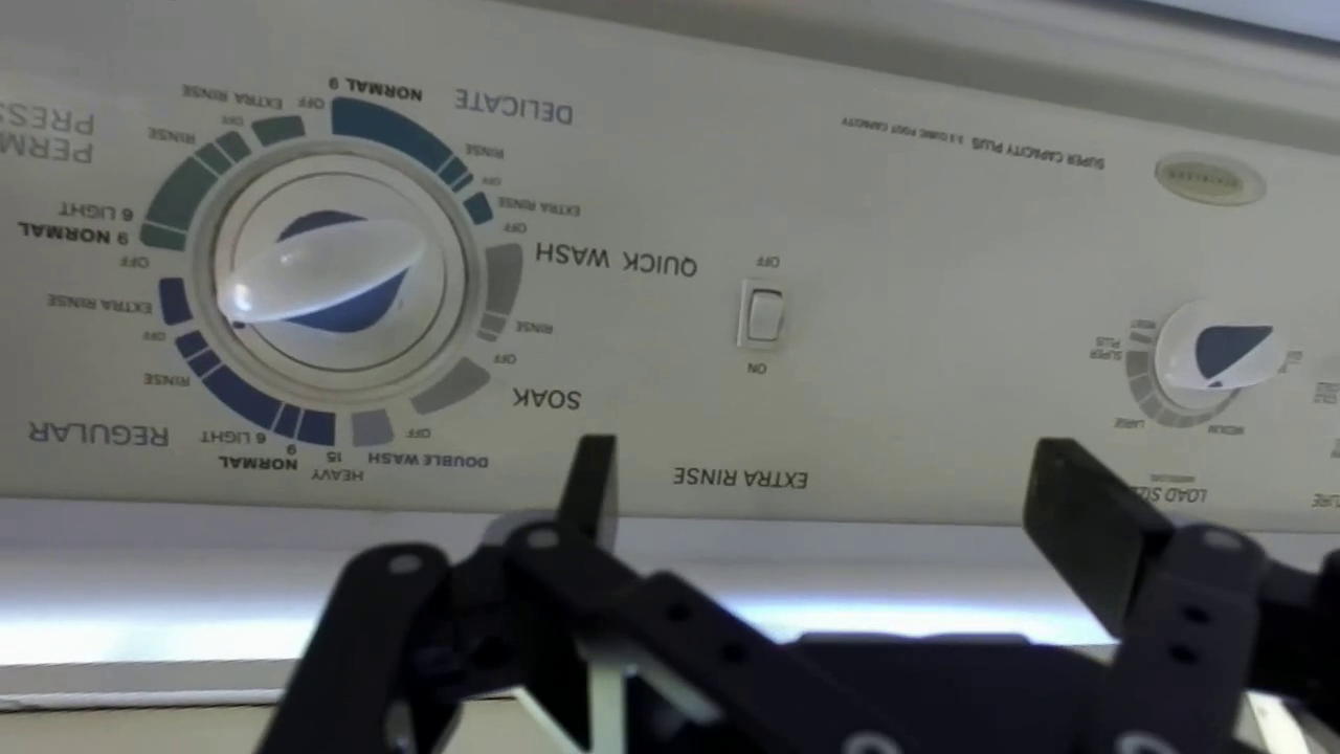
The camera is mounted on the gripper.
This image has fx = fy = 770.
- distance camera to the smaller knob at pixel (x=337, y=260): 18 cm.
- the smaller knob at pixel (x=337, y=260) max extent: 5 cm.
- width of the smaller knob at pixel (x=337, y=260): 2 cm.
